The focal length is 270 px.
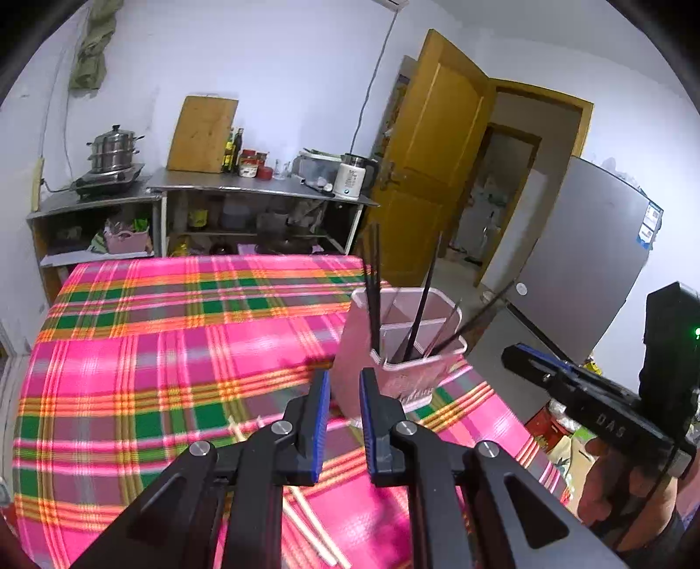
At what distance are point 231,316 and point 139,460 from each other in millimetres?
269

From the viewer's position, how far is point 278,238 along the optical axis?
146.2 centimetres

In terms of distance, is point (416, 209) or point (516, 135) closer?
point (416, 209)

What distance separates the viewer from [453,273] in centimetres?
310.7

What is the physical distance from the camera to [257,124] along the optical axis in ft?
4.03

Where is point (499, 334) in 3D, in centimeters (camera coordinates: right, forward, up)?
(72.7, 112.9, -13.3)

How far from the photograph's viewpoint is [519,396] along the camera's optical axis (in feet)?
3.44

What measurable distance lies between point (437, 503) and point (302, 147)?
5.776ft

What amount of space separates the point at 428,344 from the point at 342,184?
1.16m

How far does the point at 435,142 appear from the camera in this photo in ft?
4.72

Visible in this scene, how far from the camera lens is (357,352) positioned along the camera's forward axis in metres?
0.30

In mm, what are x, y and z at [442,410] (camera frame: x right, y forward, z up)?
(145, 371, -159)

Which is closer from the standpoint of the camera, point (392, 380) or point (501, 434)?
point (392, 380)

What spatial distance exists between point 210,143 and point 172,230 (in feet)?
1.68

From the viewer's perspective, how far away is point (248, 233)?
4.732 ft

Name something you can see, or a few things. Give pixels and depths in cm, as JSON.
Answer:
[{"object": "plaid tablecloth", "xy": [153, 350], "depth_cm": 30.1}]

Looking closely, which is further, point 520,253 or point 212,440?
point 520,253

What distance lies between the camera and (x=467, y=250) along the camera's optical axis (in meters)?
3.65
